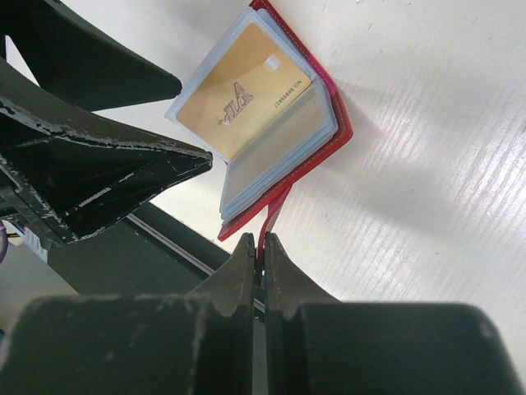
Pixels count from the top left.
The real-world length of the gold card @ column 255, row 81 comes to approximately nine centimetres.
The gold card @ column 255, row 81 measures six centimetres across.
